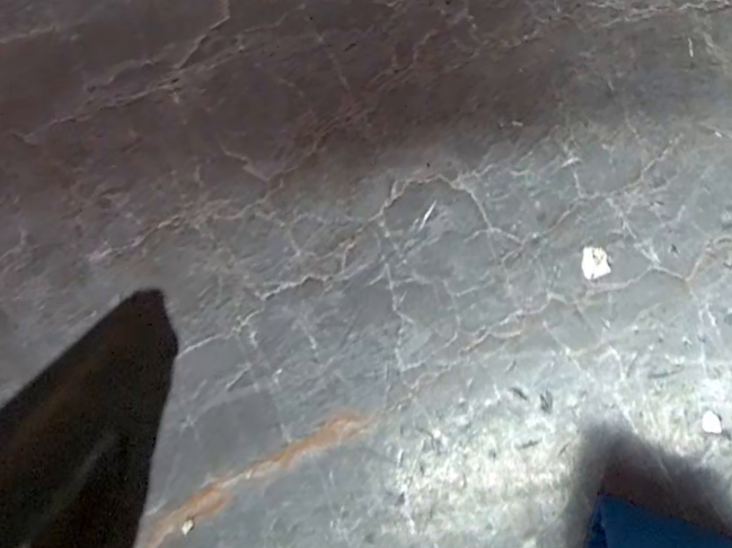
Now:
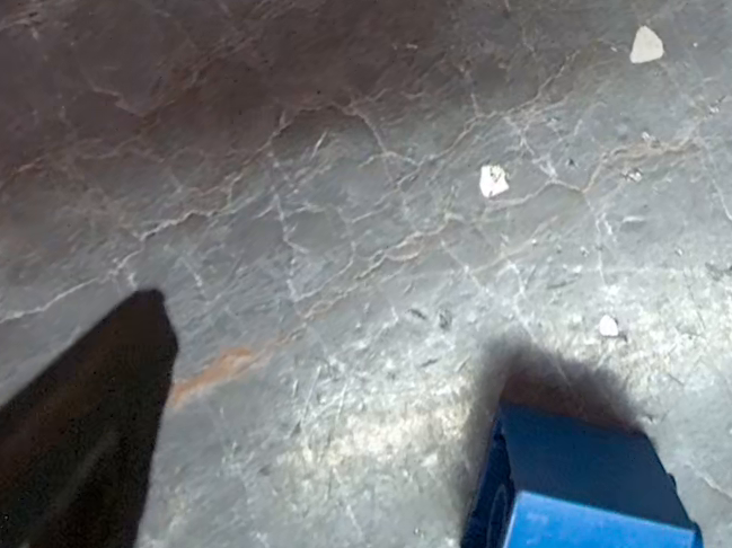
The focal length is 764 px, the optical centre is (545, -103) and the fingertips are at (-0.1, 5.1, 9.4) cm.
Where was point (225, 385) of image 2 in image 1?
[334, 448]
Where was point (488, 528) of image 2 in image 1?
out of view
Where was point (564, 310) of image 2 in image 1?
[666, 402]
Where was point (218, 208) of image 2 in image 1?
[332, 273]
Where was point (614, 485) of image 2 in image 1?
out of view
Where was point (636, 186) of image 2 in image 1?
out of view
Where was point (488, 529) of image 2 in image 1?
out of view
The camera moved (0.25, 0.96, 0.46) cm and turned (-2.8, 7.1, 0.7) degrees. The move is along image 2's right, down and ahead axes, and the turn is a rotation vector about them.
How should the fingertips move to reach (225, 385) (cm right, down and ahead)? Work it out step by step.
Same point in image 1: (334, 448)
Lens distortion: small, but non-square pixels can throw off triangulation
Depth ~ 17.0 cm
Right of the camera ~ -7.2 cm
Down from the camera ~ 10.2 cm
Offset = (right, down, depth) - fingertips = (-7.2, 10.2, 17.0) - (-0.1, 5.1, 9.4) = (-7.1, 5.1, 7.6) cm
Between the fingers? no
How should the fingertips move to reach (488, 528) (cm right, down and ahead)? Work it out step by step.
Same point in image 1: out of view, so can't triangulate
Depth ~ 16.5 cm
Right of the camera ~ -1.2 cm
Down from the camera ~ 12.8 cm
Offset = (right, down, depth) - fingertips = (-1.2, 12.8, 16.5) - (-0.1, 5.1, 9.4) = (-1.1, 7.7, 7.1) cm
Between the fingers? no
